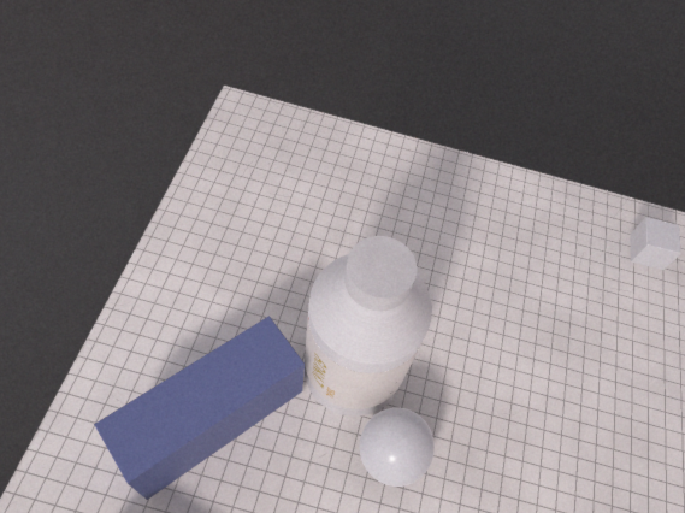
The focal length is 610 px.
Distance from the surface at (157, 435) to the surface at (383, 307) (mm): 126
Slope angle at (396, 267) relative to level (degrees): 0
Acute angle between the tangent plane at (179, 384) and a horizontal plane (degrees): 0
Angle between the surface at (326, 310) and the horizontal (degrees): 57
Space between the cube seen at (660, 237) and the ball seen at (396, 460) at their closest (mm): 200
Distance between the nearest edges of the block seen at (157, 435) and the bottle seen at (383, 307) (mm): 4
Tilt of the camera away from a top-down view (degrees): 30
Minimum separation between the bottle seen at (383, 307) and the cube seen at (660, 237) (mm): 183
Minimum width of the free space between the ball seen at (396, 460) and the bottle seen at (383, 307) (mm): 5
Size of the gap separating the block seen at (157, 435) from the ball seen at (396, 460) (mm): 42
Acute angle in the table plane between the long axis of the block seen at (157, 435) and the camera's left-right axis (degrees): 37
